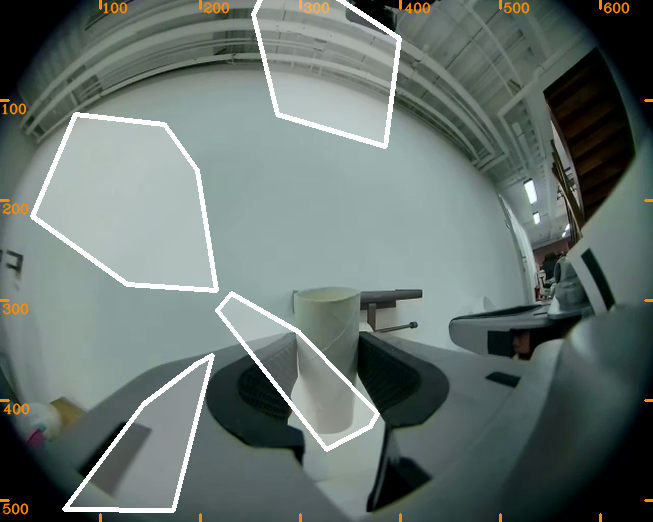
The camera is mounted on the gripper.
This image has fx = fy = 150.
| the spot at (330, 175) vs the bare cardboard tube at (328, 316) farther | spot at (330, 175) |
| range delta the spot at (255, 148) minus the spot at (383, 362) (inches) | 12.6 |
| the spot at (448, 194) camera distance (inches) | 28.5 |
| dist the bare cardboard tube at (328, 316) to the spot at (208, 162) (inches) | 20.5 |
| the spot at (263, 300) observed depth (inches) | 11.9 |
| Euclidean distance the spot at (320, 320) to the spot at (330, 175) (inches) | 18.5 |
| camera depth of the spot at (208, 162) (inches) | 13.2 |
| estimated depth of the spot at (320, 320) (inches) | 3.8 |
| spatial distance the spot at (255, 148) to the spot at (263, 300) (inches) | 18.0 |
